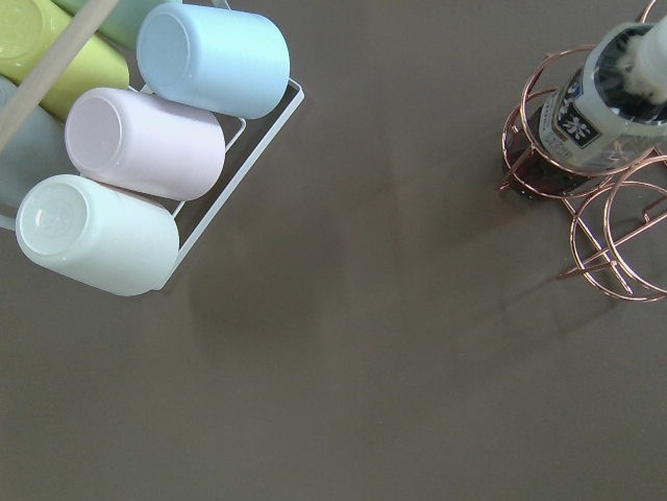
* **camera-to-surface at (107, 354) distance:** 44.3 cm
* **sensor-to-surface at (485, 471) distance:** 38.8 cm
* **the surface at (24, 176) depth estimate:** 34.1 cm
* **viewer distance to the surface at (121, 399):** 43.5 cm
* **the surface at (389, 219) depth:** 42.7 cm
